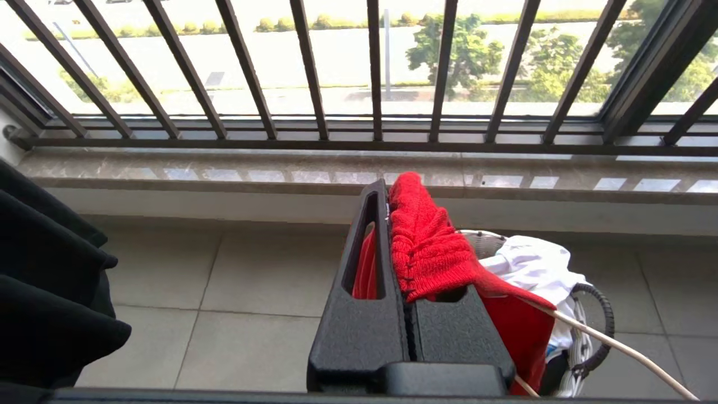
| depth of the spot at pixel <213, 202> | 39.1 inches |
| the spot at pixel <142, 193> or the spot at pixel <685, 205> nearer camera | the spot at pixel <685, 205> |
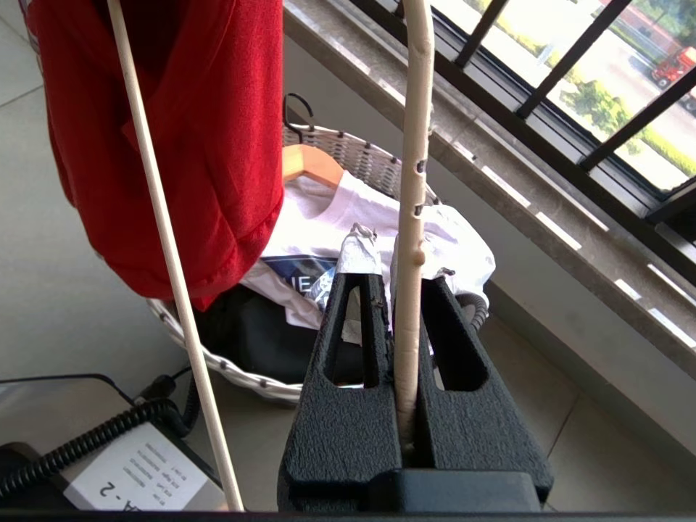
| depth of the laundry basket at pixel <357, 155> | 25.2 inches |
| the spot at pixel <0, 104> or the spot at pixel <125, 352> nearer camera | the spot at pixel <125, 352> |
